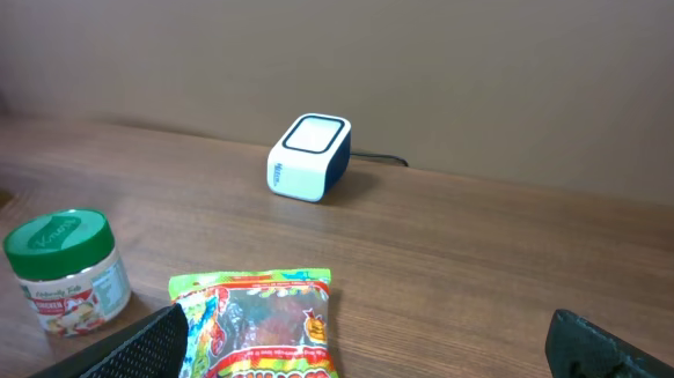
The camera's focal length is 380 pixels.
Question: Always grabbing the rightmost remaining item in view, which of the white barcode scanner seen at (309, 154) or the green-lidded jar seen at (60, 247) gets picked second?
Answer: The green-lidded jar.

Question: If the green-lidded jar seen at (60, 247) and the white barcode scanner seen at (309, 154) were swept rightward together in the camera's view, which of the green-lidded jar seen at (60, 247) or the white barcode scanner seen at (309, 154) would be at the back, liable to be bumped from behind?
Answer: The green-lidded jar.

Question: Which of the green-lidded jar seen at (60, 247) or the white barcode scanner seen at (309, 154) could the wrist camera touch with a longer straight move?
Answer: The white barcode scanner.

